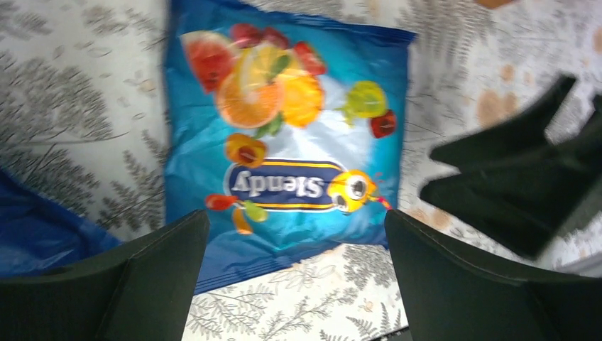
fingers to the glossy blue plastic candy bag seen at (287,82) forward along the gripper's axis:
9.8 cm
